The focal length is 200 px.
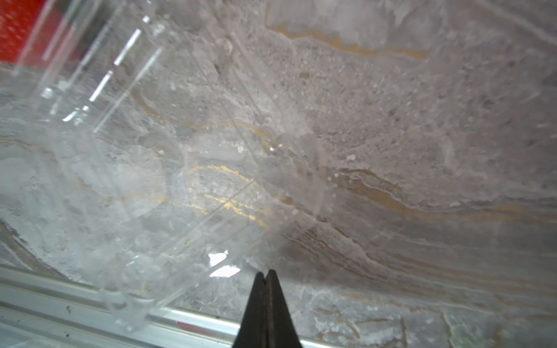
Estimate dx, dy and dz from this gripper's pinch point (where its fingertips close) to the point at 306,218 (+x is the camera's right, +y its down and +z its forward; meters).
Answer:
(0.021, -0.027, 0.013)

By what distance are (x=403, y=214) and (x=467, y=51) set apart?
69mm

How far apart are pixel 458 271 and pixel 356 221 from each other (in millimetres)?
54

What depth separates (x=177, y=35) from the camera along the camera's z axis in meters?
0.100

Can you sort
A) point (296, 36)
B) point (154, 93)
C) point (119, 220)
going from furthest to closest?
point (119, 220), point (154, 93), point (296, 36)

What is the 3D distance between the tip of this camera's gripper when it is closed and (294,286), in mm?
33

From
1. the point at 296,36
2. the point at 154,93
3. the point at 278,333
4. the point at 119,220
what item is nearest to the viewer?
the point at 278,333

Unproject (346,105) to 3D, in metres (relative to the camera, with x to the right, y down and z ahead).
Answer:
(0.038, -0.029, 0.092)

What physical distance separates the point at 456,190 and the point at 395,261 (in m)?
0.043

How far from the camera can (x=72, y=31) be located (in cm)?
11.2

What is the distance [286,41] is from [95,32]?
108 mm

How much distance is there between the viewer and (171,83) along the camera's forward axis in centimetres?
10.7

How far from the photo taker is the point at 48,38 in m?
0.116

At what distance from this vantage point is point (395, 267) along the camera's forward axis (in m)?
0.104

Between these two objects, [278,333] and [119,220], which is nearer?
[278,333]

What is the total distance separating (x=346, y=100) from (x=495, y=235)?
0.300 feet

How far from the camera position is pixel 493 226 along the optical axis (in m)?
0.090

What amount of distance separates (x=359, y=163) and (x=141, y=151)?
12.6 centimetres

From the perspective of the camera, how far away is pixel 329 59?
0.089 metres

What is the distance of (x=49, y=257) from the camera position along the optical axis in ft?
0.537

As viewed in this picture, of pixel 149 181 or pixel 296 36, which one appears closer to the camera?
pixel 296 36

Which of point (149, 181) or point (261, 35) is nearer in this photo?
point (261, 35)

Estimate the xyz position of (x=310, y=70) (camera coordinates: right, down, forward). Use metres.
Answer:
(0.020, -0.044, 0.092)

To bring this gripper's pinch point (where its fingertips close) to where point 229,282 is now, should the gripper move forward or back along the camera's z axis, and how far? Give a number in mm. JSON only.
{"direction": "forward", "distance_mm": 35}

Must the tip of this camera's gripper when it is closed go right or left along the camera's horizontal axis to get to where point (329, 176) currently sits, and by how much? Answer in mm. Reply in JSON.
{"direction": "right", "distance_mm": 32}

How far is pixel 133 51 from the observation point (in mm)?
107

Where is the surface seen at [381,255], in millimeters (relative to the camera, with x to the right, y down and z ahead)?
(61, 42, 104)
